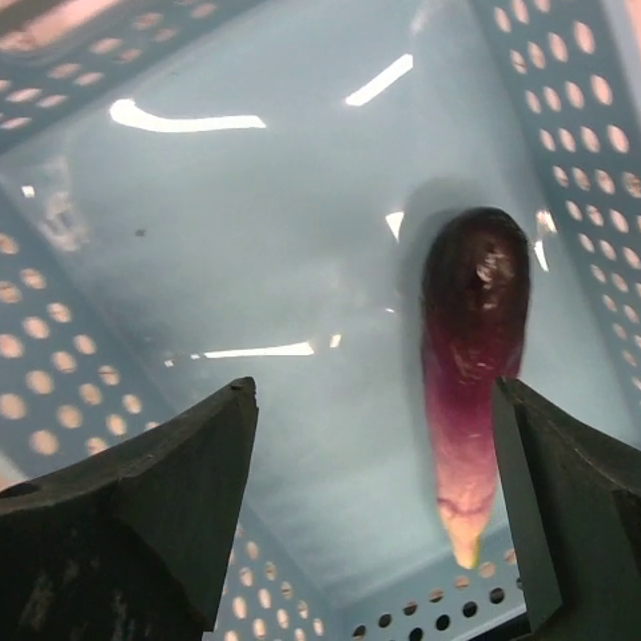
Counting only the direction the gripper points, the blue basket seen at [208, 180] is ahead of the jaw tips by 3.8 in.
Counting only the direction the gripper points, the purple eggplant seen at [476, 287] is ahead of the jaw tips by 1.9 in.
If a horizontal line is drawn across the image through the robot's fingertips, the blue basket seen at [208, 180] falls above it.
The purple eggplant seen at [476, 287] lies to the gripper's right.
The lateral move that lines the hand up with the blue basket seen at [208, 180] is 2.7 in to the left.
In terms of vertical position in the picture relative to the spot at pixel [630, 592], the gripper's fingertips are further up.
